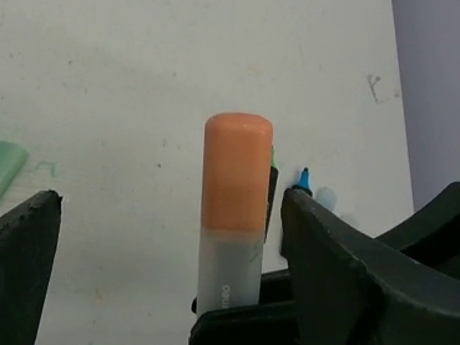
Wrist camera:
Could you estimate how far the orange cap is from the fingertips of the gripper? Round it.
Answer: 3 cm
